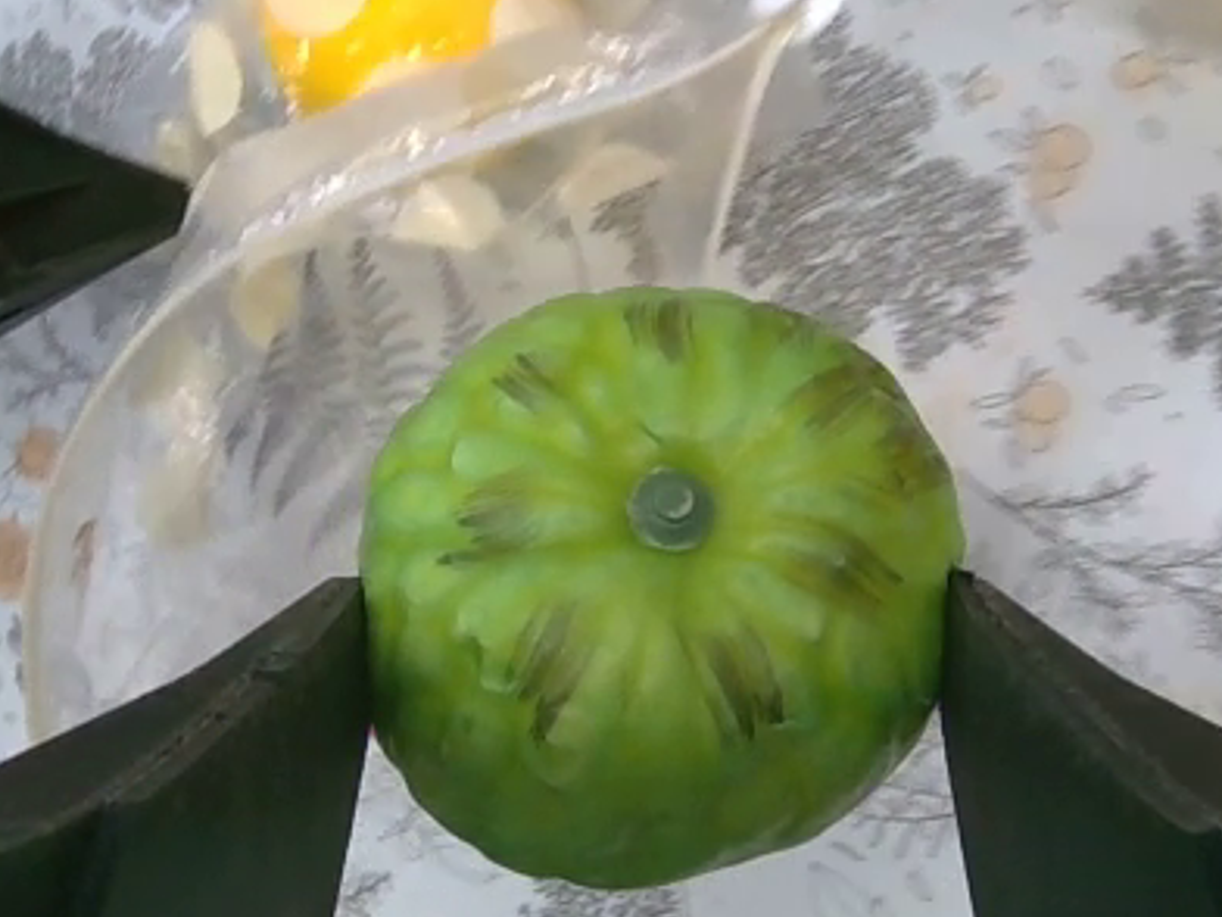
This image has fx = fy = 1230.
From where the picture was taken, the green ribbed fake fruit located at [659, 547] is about 131 mm away.
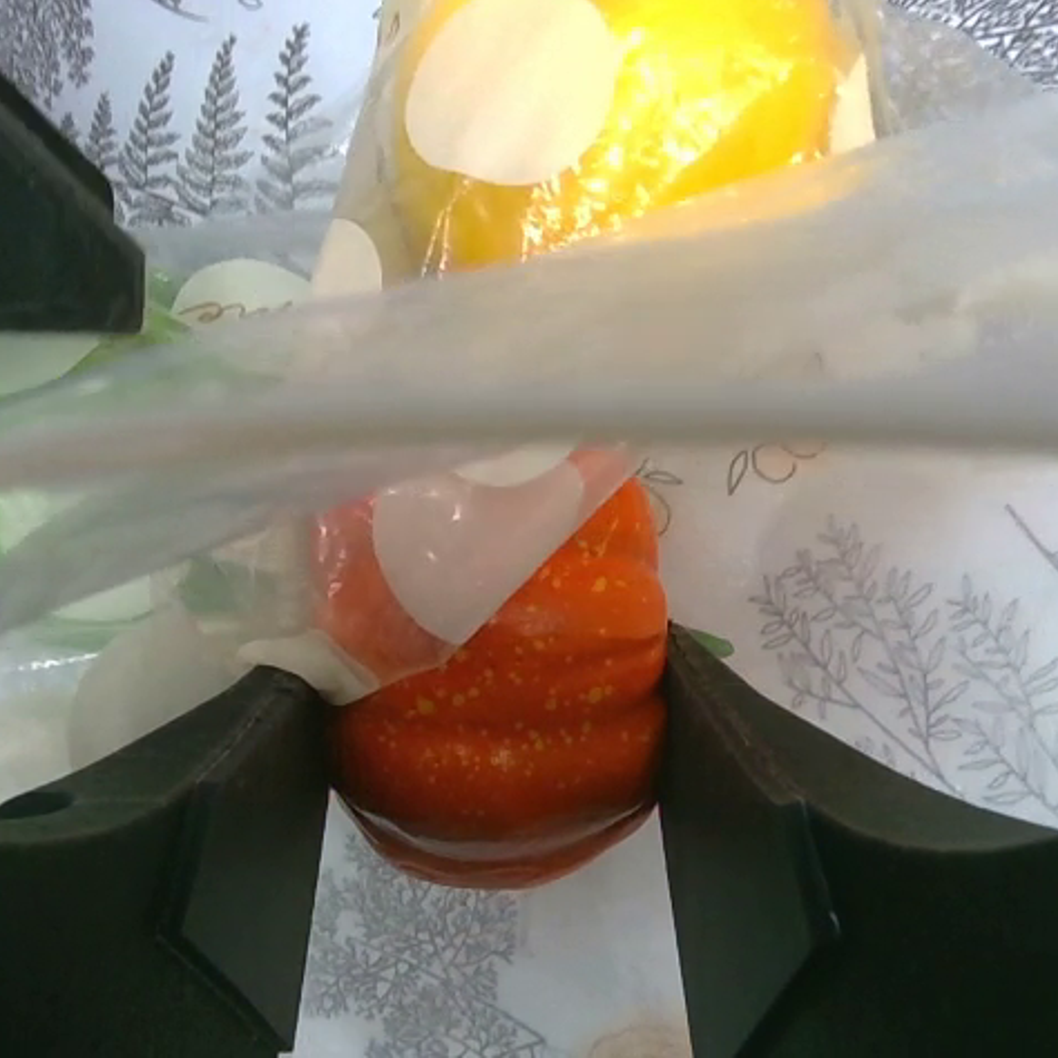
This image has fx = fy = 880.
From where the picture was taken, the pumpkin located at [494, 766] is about 117 mm away.
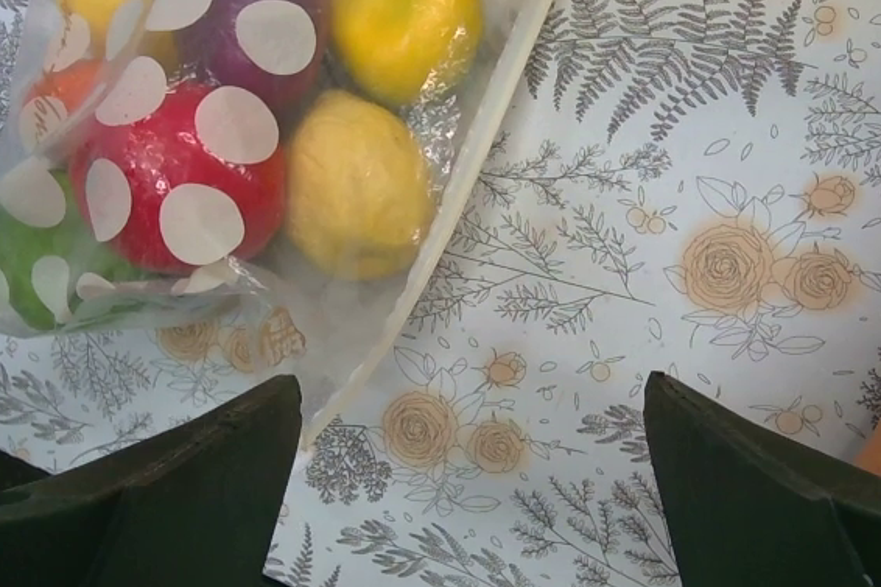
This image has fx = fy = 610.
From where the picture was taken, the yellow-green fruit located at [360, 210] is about 255 mm away.
